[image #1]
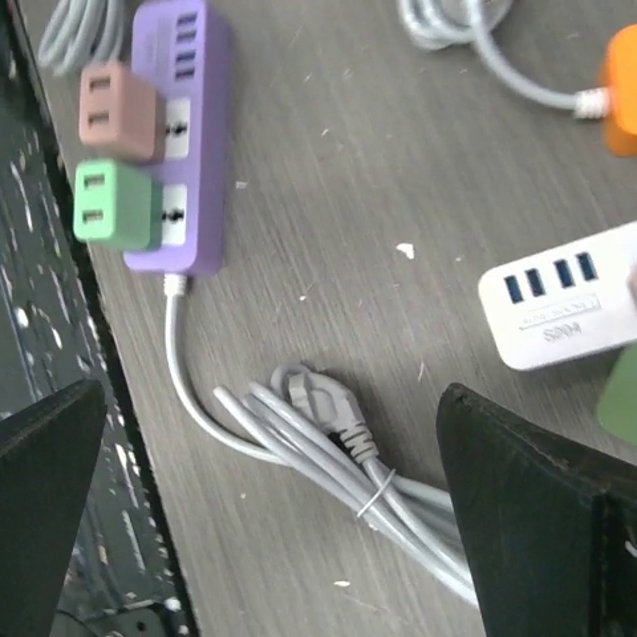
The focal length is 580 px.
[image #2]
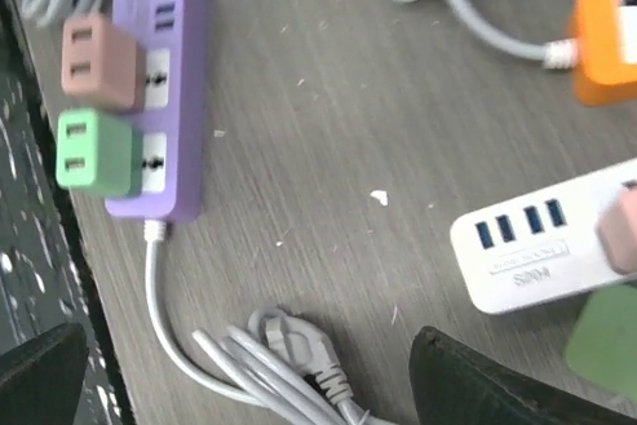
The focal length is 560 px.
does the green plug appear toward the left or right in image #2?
left
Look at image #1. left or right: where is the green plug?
left
